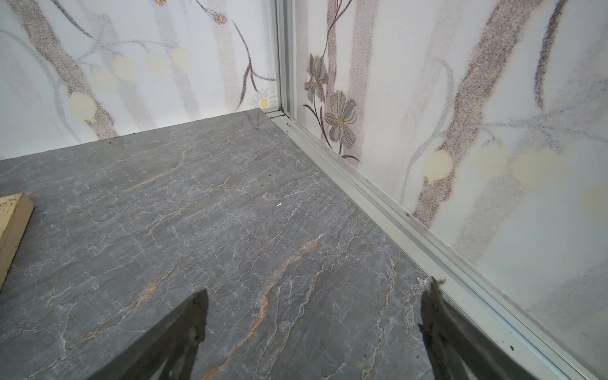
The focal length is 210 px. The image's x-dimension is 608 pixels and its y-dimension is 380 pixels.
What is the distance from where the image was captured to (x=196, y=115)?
1.615 ft

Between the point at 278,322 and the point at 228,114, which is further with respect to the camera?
the point at 228,114

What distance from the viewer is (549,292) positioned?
22.5cm

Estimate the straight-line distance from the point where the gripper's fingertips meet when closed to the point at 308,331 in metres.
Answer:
0.117

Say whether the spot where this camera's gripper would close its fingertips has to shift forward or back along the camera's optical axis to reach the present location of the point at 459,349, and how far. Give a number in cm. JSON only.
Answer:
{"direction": "back", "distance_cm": 2.3}

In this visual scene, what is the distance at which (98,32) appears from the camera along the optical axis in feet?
1.174

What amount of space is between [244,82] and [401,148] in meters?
0.396

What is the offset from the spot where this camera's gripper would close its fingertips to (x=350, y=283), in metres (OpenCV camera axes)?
(0.040, 0.046, 0.125)

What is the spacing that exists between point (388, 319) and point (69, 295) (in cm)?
29.7

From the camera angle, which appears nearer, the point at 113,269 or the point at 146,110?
the point at 113,269

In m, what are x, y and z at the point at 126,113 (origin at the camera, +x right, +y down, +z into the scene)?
(-0.369, -0.129, 0.425)

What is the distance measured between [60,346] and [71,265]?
8.0 centimetres

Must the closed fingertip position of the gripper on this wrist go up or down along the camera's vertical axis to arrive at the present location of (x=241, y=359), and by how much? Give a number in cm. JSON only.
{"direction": "down", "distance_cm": 8.2}

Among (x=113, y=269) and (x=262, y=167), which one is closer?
(x=113, y=269)

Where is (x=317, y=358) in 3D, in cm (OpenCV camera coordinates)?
(0.4, 13.4, 17.4)

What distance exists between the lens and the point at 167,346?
7.0cm

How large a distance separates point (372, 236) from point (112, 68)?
0.519 metres

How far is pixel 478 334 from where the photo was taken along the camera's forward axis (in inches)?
2.79

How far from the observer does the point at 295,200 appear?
0.304 m

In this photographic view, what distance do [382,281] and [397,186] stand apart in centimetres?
17.6

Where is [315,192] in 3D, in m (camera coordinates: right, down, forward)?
(0.004, 0.014, 0.315)

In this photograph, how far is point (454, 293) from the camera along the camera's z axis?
22.1 centimetres

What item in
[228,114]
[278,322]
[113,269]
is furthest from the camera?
[228,114]

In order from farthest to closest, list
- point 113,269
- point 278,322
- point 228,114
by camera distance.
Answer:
point 228,114, point 113,269, point 278,322

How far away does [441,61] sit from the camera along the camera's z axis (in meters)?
0.245

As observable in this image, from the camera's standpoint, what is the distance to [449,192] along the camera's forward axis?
285 millimetres

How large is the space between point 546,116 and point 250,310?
1.020 feet
